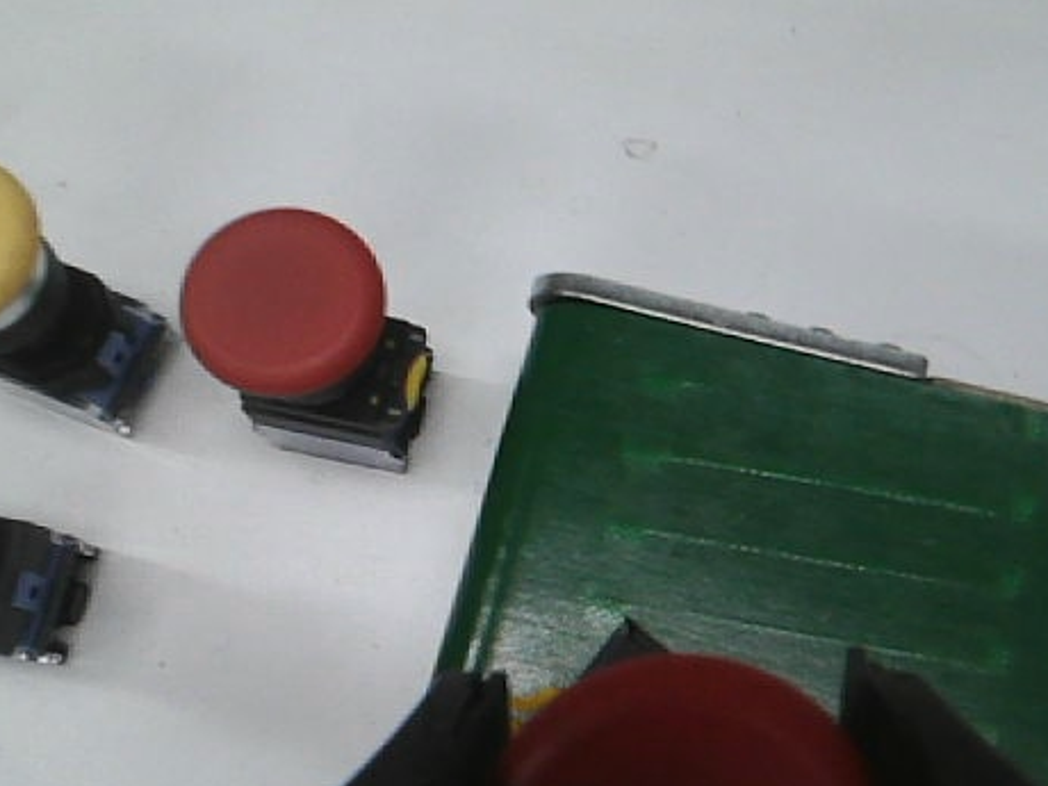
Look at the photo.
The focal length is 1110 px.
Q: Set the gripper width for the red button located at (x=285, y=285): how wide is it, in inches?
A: It measures about 1.5 in.
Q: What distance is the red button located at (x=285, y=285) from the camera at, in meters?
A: Estimated at 0.214 m.
